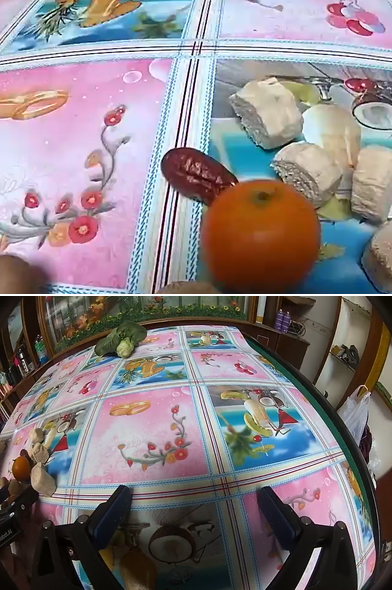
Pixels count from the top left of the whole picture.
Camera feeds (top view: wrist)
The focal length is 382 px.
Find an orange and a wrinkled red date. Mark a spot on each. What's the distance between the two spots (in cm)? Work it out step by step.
Orange: pixel (259, 236), depth ~ 10.0 cm
Wrinkled red date: pixel (197, 174), depth ~ 13.6 cm
Offset in the image plane ~ 2.7 cm
Depth offset = 13.6 - 10.0 = 3.6 cm
Distance = sqrt(offset in the image plane**2 + depth offset**2) = sqrt(2.7**2 + 3.6**2) = 4.5 cm
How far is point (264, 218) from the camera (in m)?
0.102
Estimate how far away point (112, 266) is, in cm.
12.6
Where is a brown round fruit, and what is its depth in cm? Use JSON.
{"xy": [9, 287], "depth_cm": 10.3}
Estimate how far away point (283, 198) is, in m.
0.106
